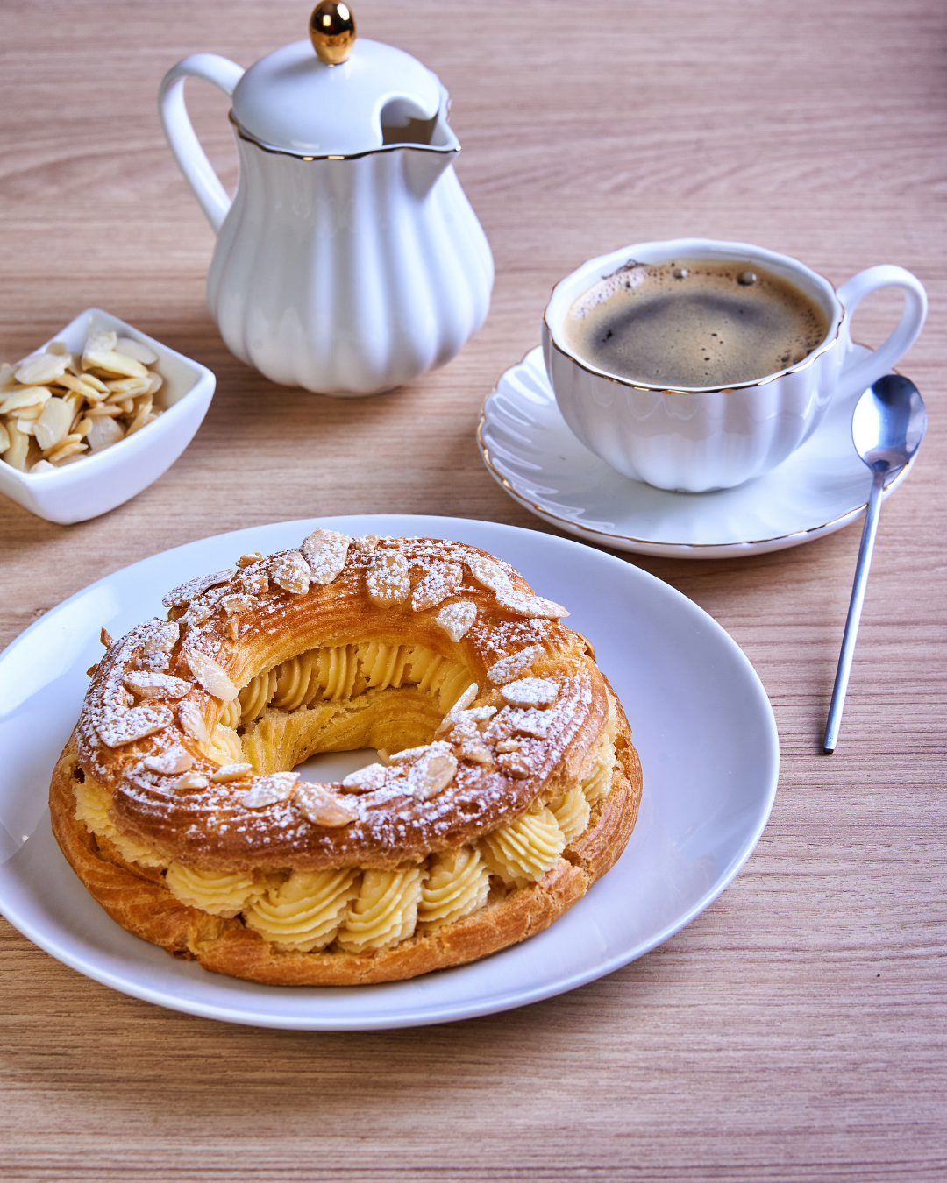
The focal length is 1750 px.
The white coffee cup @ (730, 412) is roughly 8.3 cm across.
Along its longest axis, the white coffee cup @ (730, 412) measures 12.0 cm.
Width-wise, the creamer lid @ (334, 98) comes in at 7.1 cm.
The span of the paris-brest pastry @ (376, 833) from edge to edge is 15.9 cm.
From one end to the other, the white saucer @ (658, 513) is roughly 14.0 cm.
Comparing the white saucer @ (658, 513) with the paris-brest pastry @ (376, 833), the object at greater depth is the white saucer.
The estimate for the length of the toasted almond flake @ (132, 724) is 2.1 cm.
